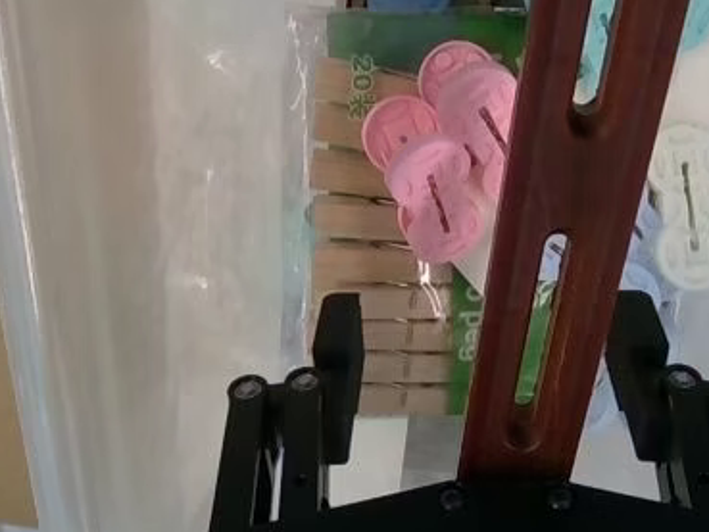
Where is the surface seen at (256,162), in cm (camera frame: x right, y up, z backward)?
(-3.5, 3.8, -27.6)

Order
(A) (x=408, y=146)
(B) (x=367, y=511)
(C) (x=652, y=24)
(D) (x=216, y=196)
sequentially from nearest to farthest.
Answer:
(C) (x=652, y=24) → (B) (x=367, y=511) → (A) (x=408, y=146) → (D) (x=216, y=196)

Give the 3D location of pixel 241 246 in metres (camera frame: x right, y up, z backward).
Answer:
(-0.042, 0.007, -0.291)

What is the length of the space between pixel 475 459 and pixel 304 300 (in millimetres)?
155

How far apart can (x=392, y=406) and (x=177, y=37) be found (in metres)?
0.16

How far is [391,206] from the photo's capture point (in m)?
0.26

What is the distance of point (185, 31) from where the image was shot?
0.860ft

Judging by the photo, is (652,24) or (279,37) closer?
(652,24)

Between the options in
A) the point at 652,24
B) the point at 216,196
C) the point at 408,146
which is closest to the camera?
the point at 652,24

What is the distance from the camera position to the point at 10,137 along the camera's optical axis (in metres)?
0.14

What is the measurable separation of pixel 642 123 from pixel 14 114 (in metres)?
0.10

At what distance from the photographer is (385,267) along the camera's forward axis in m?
0.27

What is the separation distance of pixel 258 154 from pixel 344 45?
0.171 ft

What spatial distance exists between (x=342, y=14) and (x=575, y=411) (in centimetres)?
16.5

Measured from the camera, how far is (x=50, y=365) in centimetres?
15.8

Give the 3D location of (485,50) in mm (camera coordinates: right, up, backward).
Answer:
(43, 71, -243)

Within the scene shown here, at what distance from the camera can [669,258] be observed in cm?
24.4

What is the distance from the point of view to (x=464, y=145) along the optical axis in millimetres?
235

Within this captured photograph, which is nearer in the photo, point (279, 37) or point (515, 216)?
point (515, 216)

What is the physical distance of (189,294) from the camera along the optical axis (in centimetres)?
30.4

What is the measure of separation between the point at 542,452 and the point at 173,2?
0.20 meters

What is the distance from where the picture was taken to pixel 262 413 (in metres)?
0.15

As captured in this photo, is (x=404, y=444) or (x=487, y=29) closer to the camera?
(x=487, y=29)
